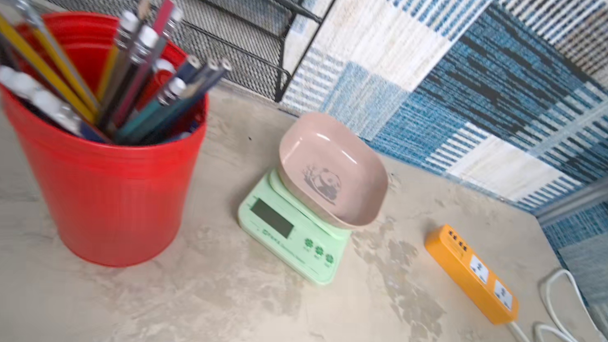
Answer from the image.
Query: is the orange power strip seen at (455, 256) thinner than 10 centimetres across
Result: yes
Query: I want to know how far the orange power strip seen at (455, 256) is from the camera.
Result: It's about 42 centimetres away.
